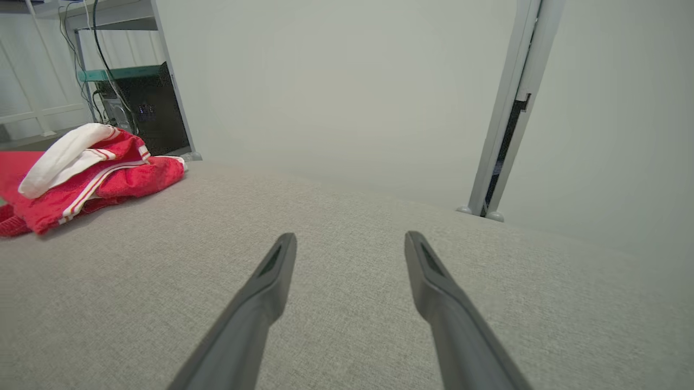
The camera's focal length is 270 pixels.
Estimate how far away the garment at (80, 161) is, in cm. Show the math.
Physical span ≈ 11.4 cm
Edge pixels: (70, 131), (96, 210)
Span in the image = √((96 - 70)² + (210 - 131)²) = 83 px
Distance = focal length · physical span / span in the image = 270 · 11.4 / 83 = 37.1 cm
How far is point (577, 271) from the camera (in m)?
0.275
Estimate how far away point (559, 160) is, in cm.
52.9
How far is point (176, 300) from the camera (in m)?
0.229
